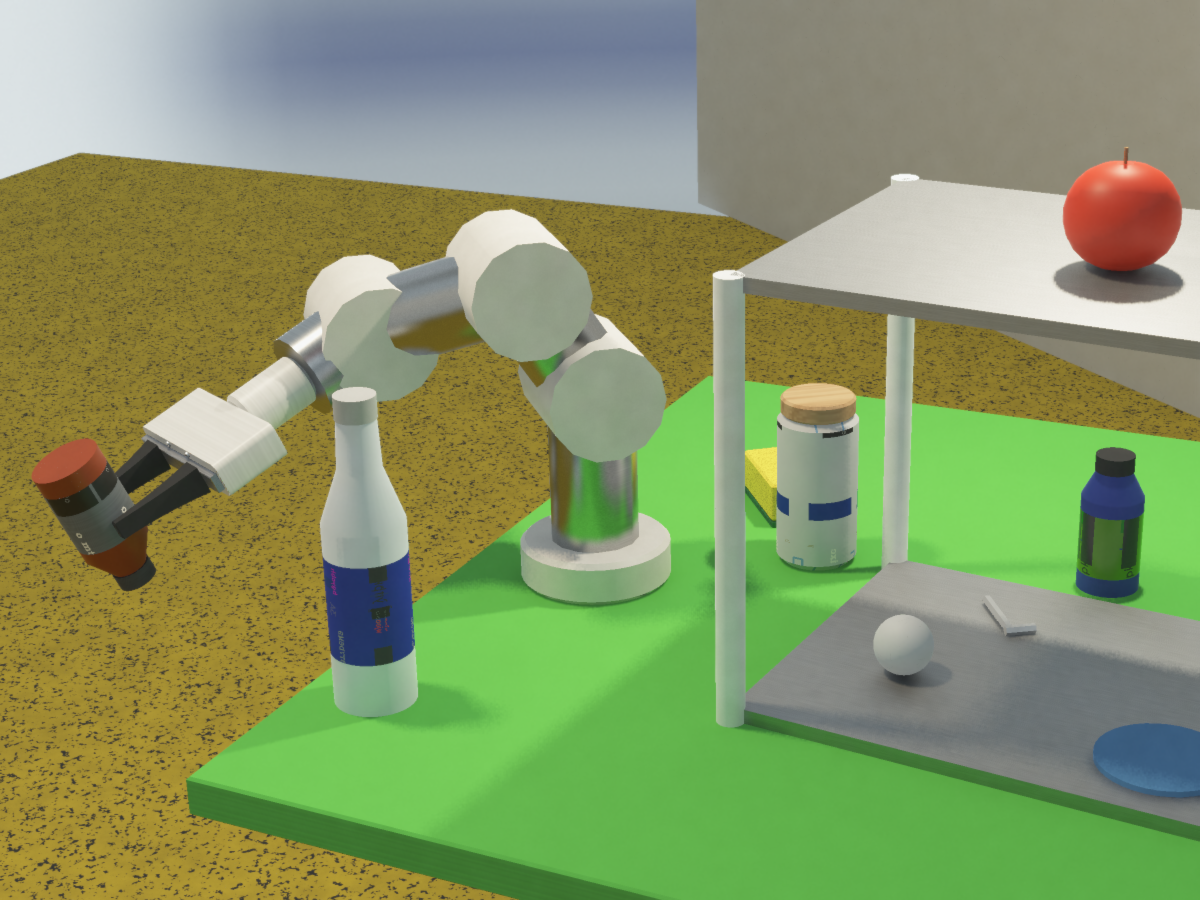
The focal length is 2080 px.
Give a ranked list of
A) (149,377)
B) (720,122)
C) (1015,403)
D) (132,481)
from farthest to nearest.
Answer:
(720,122), (149,377), (1015,403), (132,481)

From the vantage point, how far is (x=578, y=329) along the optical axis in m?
1.55

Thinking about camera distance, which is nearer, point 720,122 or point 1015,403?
point 1015,403

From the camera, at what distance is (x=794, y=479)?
1650 millimetres

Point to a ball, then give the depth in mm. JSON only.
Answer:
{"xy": [903, 644], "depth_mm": 1458}

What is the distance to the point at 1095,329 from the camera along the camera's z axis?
3.988ft

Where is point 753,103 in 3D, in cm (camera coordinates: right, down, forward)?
(44.4, -100.3, 602.3)

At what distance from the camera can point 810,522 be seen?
1656 millimetres

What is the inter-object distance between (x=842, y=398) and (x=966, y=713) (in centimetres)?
31.4

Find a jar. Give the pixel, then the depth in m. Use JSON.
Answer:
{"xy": [817, 476], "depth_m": 1.641}

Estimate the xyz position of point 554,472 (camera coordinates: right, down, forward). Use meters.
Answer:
(-0.036, 0.018, 1.631)

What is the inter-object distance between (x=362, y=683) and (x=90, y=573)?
263.3 centimetres

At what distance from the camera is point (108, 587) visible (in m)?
3.90

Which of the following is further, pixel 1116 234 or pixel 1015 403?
pixel 1015 403

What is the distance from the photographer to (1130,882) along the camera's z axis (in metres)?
1.25

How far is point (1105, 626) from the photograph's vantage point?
1.55 meters

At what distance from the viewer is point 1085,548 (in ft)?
5.30

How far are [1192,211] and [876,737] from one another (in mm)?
427

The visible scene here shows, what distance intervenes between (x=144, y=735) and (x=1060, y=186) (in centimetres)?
258.1
